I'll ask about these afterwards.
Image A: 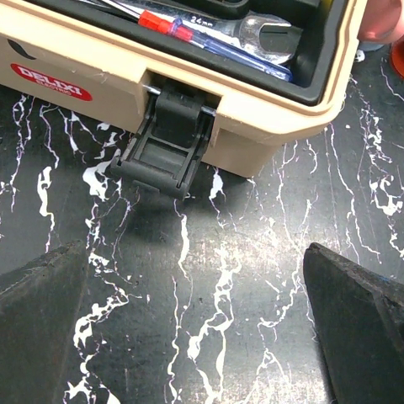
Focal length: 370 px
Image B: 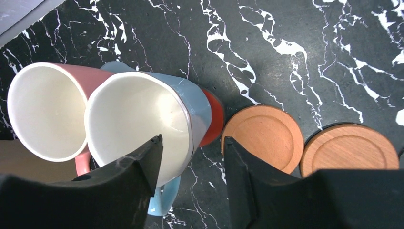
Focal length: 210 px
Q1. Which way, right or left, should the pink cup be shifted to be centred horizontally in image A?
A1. left

